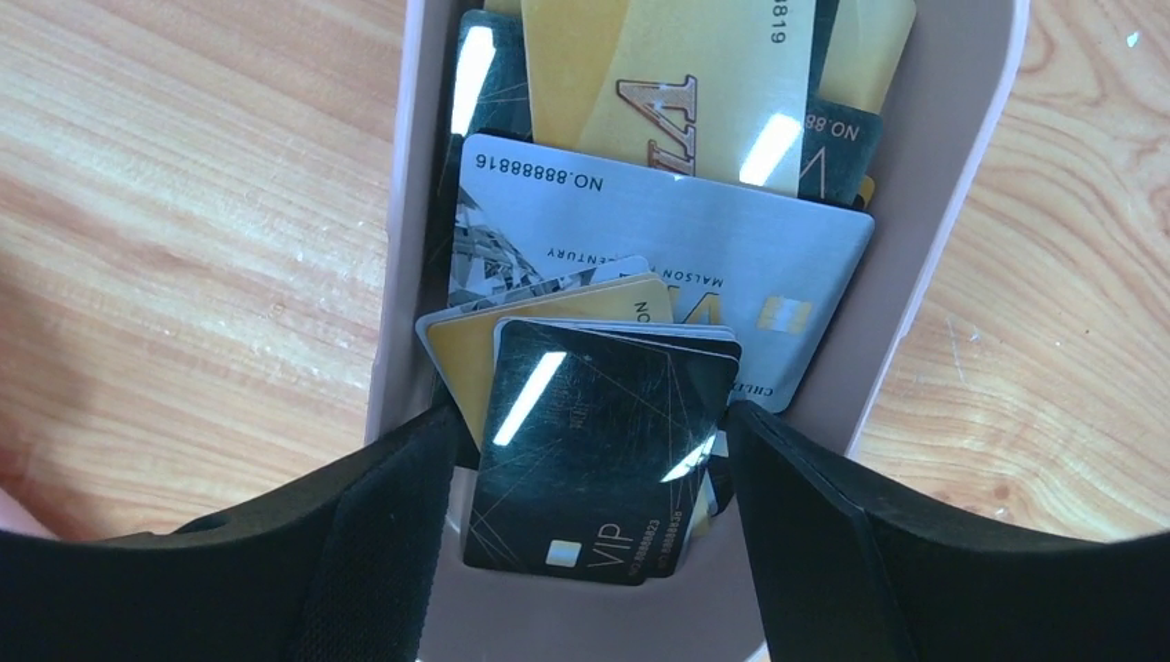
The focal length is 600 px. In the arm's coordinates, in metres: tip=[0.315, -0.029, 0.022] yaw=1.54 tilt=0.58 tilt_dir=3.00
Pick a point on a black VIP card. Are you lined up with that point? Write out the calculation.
Black VIP card: pixel (599, 430)
Where the gripper would land: (592, 411)
Offset right in the image ≈ 0.001 m
Offset up in the image ≈ 0.002 m
Image right, in the arm's axes = (cos(yaw), sin(yaw)) = (cos(1.54), sin(1.54)) = (0.031, 1.000)
Image up, in the arm's axes = (-sin(yaw), cos(yaw)) = (-1.000, 0.031)
Move = offset right × image right + offset up × image up = 0.001 × (0.031, 1.000) + 0.002 × (-1.000, 0.031) = (-0.002, 0.001) m
Target = tip + move = (0.315, -0.029) + (-0.002, 0.001) = (0.313, -0.028) m
Length of the move = √((-0.002)² + 0.001²) = 0.002 m
Lined up (within 0.02 m)? 0.002 < 0.02, so yes
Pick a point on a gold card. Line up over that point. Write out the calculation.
Gold card: pixel (668, 79)
Where the gripper would land: (592, 411)
Offset right in the image ≈ 0.013 m
Offset up in the image ≈ 0.075 m
Image right, in the arm's axes = (cos(yaw), sin(yaw)) = (cos(1.54), sin(1.54)) = (0.031, 1.000)
Image up, in the arm's axes = (-sin(yaw), cos(yaw)) = (-1.000, 0.031)
Move = offset right × image right + offset up × image up = 0.013 × (0.031, 1.000) + 0.075 × (-1.000, 0.031) = (-0.075, 0.015) m
Target = tip + move = (0.315, -0.029) + (-0.075, 0.015) = (0.240, -0.014) m
Length of the move = √((-0.075)² + 0.015²) = 0.076 m
Lined up to begin with (within 0.02 m)? 0.076 ≥ 0.02, so no
